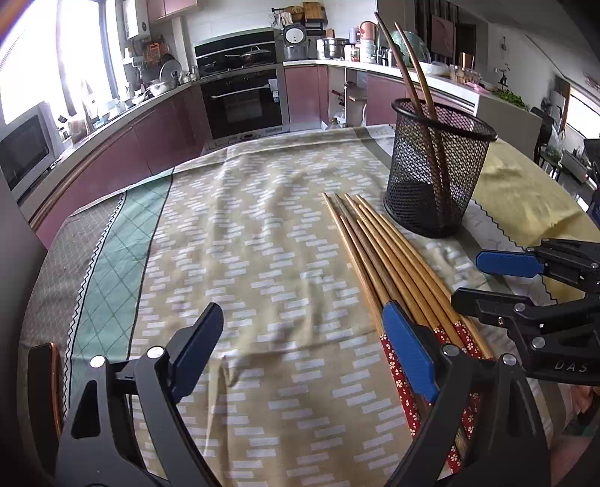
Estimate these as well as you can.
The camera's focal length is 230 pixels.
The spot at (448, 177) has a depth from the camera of 13.8 cm.
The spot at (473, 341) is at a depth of 10.6 cm.
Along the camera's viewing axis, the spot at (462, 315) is 11.9 cm out.
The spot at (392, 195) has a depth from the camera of 18.9 cm.
